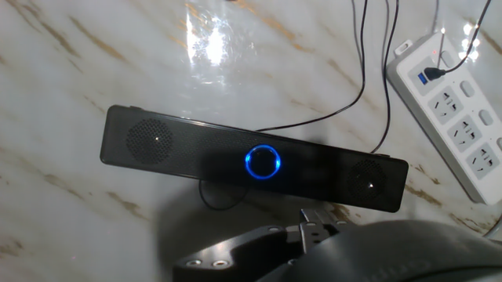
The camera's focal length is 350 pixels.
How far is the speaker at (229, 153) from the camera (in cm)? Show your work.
Actual size: about 31.3 cm
Opposite edges: (104, 132), (404, 184)
Apparent size = sqrt((404 - 104)^2 + (184 - 132)^2) = 304 px
Distance = focal length * actual size / apparent size = 350 * 31.3 / 304 = 36.0 cm
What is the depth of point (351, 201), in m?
0.381
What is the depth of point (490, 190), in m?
0.431
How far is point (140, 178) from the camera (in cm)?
41.1
